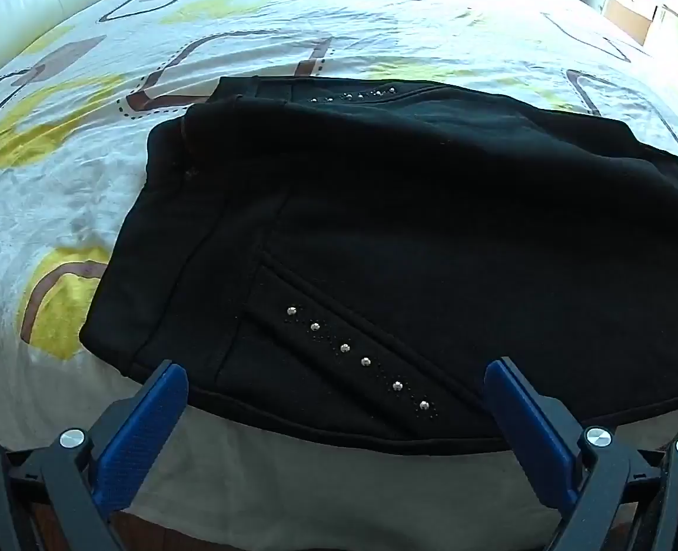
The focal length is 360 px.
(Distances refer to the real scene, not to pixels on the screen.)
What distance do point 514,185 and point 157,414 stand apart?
0.244 metres

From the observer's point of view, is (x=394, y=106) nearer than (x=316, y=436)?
No

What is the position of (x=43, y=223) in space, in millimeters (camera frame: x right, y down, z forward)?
(-239, -39, 220)

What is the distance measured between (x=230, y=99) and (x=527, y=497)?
0.322 meters

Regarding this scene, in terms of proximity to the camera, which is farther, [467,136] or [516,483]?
[467,136]

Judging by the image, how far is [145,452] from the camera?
0.077 meters

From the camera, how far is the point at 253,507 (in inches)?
7.00

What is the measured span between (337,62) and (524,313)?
1.046ft

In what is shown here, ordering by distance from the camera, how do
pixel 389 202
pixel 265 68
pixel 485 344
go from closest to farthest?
pixel 485 344 → pixel 389 202 → pixel 265 68

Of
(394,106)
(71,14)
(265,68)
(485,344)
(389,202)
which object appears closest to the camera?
(485,344)

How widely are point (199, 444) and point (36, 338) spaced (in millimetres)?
130

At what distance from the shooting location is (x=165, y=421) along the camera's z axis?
0.300 ft

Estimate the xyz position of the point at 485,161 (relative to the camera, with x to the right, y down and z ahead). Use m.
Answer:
(0.098, -0.076, 0.221)

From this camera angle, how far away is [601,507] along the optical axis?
0.042m

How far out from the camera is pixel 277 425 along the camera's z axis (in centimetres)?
14.6

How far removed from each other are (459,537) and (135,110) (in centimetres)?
45.8

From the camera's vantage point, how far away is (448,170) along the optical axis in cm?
22.6

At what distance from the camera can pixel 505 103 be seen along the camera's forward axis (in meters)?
0.295

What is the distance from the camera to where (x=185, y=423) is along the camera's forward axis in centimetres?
15.6

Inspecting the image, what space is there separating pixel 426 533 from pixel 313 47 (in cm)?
48.2

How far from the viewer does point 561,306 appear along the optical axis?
0.183 m

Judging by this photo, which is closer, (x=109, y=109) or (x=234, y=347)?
(x=234, y=347)

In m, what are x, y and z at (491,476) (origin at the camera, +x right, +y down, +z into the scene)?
(0.081, 0.107, 0.159)
